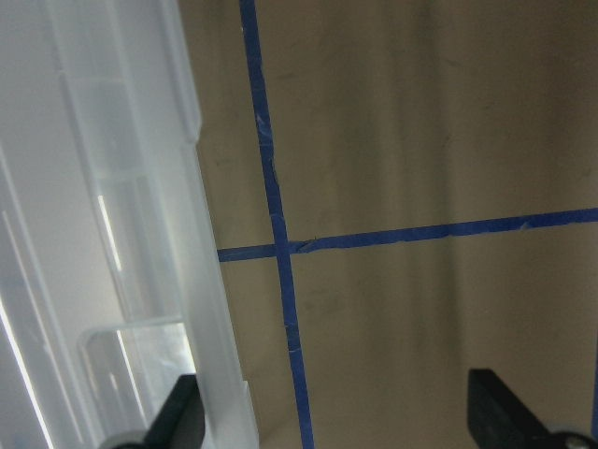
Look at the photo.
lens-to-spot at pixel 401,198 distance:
31cm.
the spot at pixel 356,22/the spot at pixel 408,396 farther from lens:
The spot at pixel 408,396.
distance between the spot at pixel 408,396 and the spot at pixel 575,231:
18cm.
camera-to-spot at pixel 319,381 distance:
35cm.
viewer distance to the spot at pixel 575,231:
31cm.
